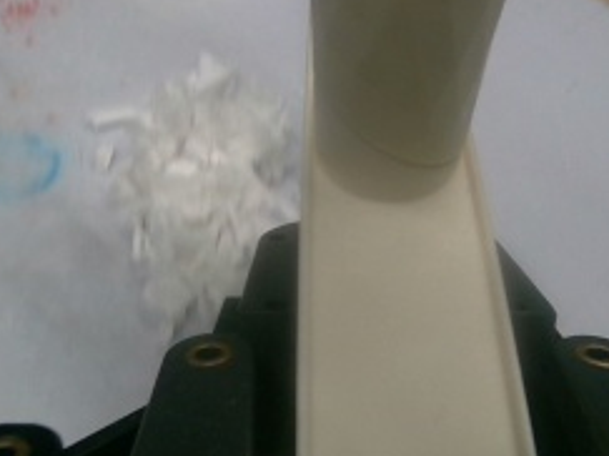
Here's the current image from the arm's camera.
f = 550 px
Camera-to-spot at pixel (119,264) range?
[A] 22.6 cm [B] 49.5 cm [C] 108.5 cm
A
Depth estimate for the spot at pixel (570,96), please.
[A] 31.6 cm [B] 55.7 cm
A
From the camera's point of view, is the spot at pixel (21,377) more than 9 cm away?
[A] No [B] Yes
B
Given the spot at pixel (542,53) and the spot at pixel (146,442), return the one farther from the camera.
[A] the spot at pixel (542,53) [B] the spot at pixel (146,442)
A
